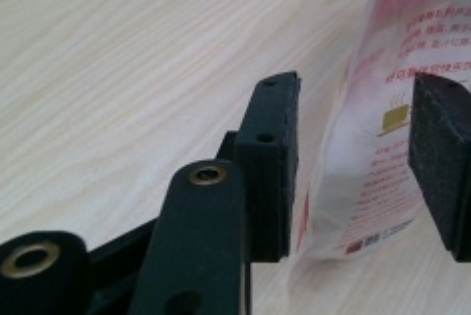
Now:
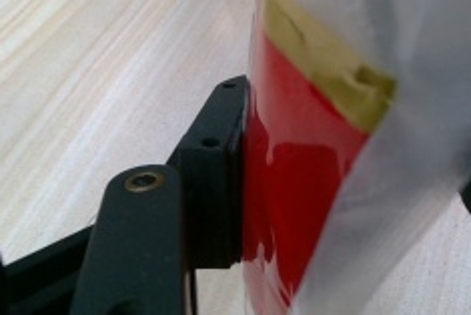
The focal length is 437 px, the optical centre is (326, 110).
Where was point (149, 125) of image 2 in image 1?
hidden
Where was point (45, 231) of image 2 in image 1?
hidden
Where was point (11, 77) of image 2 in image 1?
[192, 101]
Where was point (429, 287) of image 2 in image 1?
out of view
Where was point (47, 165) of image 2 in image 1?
hidden
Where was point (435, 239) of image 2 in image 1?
out of view
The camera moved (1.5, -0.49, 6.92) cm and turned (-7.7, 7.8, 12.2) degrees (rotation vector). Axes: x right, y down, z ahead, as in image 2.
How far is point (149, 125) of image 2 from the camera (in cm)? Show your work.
Match in image 1: hidden, so can't triangulate
Depth ~ 18.5 cm
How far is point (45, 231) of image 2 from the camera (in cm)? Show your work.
Match in image 1: hidden, so can't triangulate
Depth ~ 15.5 cm
